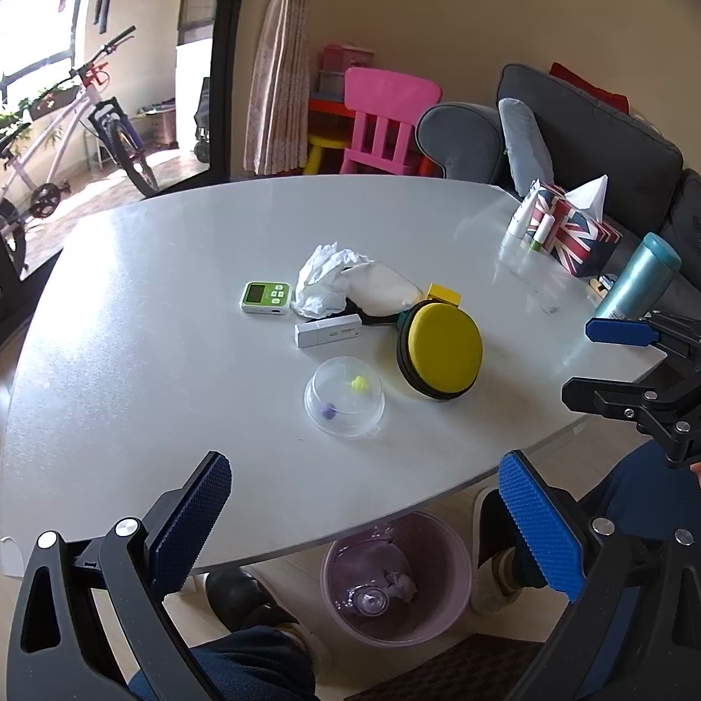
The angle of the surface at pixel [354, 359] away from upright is 90 deg.
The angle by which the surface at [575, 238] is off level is 89 deg.
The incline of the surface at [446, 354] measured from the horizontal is 32 deg.
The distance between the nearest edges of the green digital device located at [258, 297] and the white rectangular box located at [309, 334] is 35 mm.
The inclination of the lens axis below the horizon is 50 deg.
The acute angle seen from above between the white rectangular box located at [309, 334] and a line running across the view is 20 deg.
